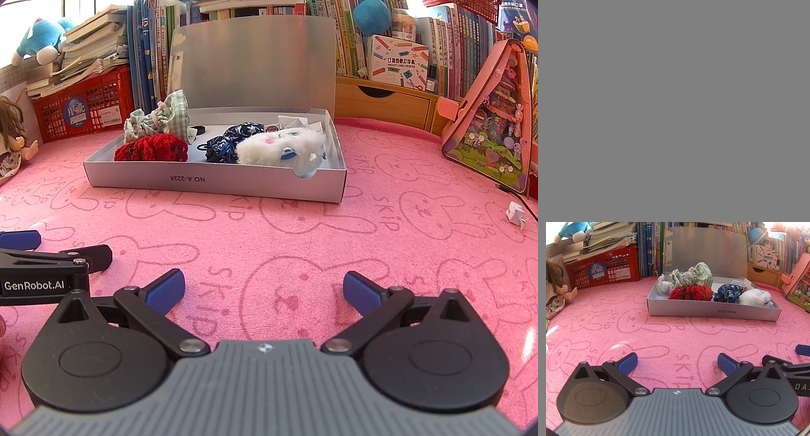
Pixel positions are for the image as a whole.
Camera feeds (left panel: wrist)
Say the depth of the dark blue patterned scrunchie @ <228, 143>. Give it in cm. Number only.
26.2
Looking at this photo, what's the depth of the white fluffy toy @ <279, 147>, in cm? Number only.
21.6
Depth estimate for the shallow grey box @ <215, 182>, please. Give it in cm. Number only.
23.2
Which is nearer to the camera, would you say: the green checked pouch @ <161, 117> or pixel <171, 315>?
pixel <171, 315>
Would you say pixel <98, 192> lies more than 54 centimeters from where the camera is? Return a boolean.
False
